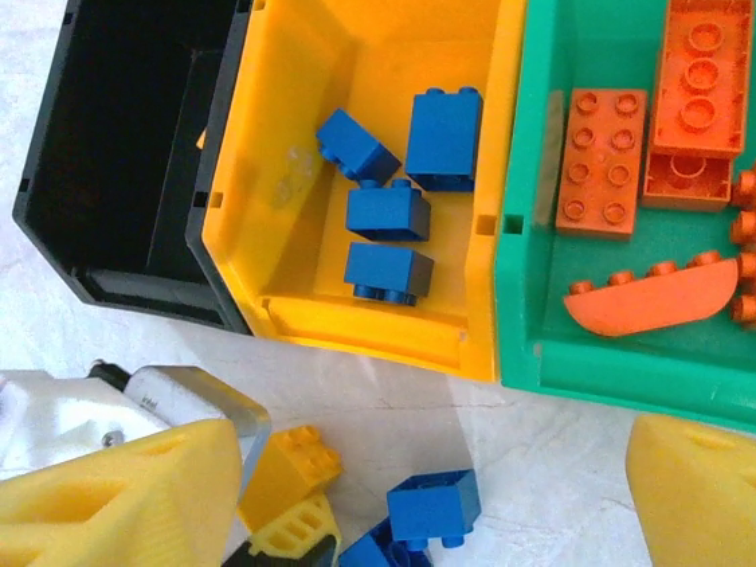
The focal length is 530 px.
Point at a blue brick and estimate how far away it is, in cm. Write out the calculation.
Position in the image: (446, 120)
Opposite edges: (438, 190), (448, 95)
Span in the image = sqrt((448 - 438)**2 + (190 - 95)**2) = 96 px
Real span ~ 4.4 cm
Depth = focal length * real span / span in the image = 530 * 4.4 / 96 = 24.3 cm
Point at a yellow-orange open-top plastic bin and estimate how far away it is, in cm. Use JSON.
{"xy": [371, 16], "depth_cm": 26.4}
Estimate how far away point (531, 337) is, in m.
0.197
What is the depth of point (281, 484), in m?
0.237
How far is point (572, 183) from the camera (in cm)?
22.4
